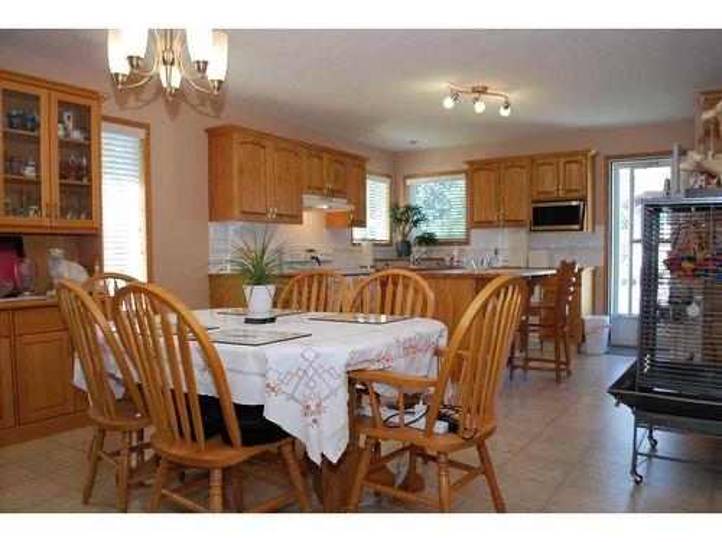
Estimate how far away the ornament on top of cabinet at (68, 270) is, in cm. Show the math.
Opposite edges: (49, 248), (87, 280)
Actual size ≈ 32.1 cm
Size in the image = sqrt((87 - 49)^2 + (280 - 248)^2) = 50 px
Focal length ≈ 590 px
Depth = focal length * actual size / size in the image = 590 * 32.1 / 50 = 378.8 cm
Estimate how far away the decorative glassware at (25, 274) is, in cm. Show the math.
Opposite edges: (25, 256), (25, 296)
Actual size ≈ 24.6 cm
Size in the image = 296 - 256 = 40 px
Depth = focal length * actual size / size in the image = 590 * 24.6 / 40 = 362.9 cm
